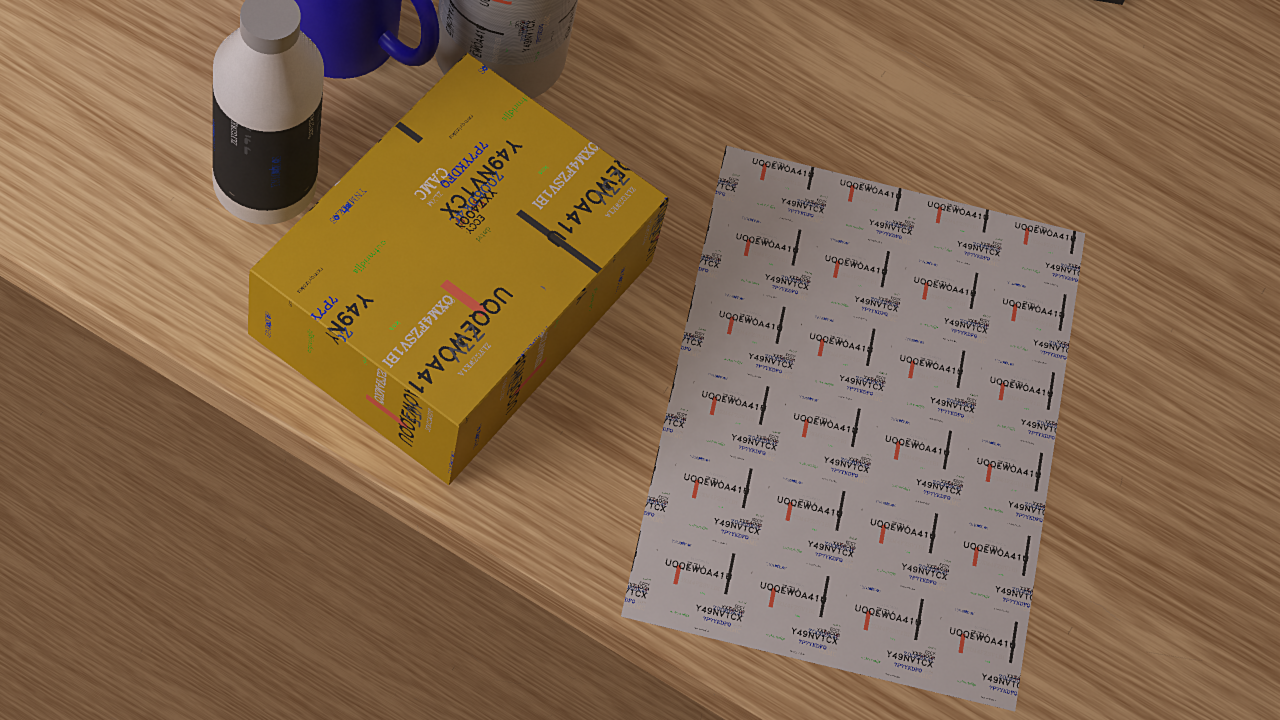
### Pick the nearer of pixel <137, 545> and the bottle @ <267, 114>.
bottle @ <267, 114>

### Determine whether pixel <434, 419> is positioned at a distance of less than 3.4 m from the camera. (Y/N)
Y

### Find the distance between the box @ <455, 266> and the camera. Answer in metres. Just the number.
1.48

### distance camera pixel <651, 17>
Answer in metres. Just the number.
1.66

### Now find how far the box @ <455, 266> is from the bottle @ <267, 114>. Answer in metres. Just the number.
0.12

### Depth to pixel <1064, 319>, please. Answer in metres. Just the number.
1.60

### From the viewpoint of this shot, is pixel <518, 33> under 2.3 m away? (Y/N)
Y

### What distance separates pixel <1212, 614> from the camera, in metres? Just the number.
1.52

